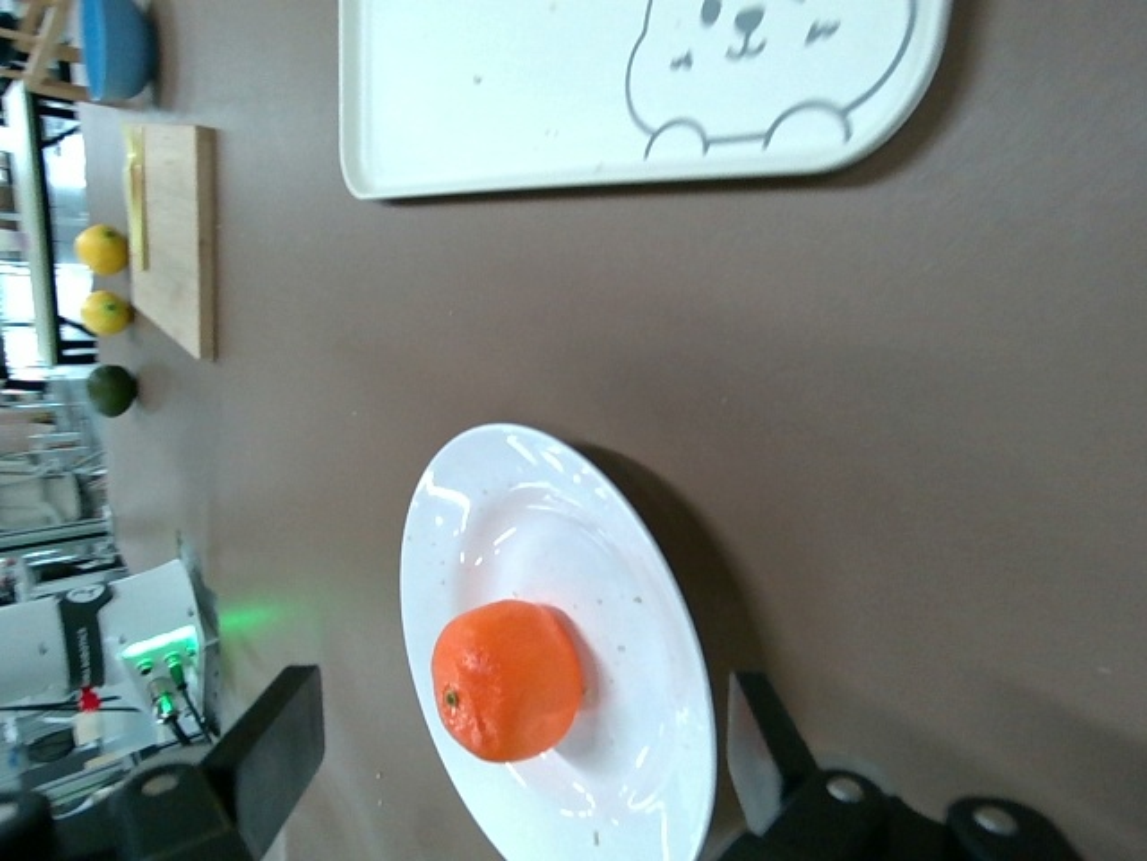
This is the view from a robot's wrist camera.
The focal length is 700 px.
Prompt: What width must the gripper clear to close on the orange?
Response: Roughly 7.2 centimeters.

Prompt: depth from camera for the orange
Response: The depth is 30.6 centimeters.

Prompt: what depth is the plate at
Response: About 31.0 centimeters.

